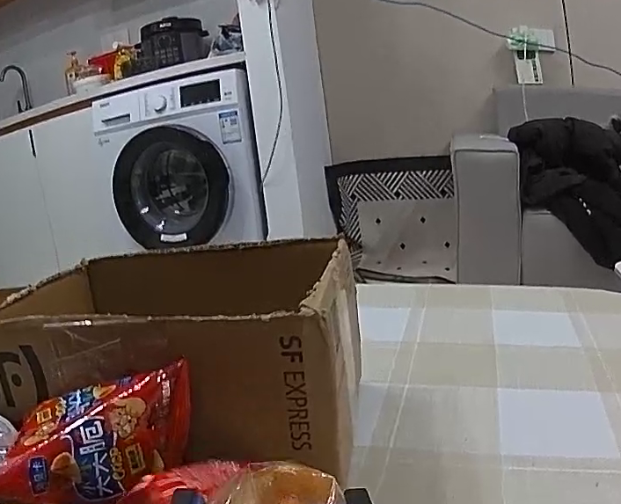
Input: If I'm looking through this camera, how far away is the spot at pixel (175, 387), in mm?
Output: It's roughly 194 mm from the lens.
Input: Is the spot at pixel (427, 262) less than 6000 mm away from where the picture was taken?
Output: Yes
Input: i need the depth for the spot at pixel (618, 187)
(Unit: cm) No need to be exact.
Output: Maybe 154 cm.
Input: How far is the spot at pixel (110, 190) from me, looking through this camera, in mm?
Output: Maybe 2205 mm.
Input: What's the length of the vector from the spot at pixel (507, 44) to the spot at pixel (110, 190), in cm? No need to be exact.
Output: About 183 cm, straight-line.
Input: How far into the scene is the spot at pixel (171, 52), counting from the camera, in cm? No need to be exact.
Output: The depth is 226 cm.
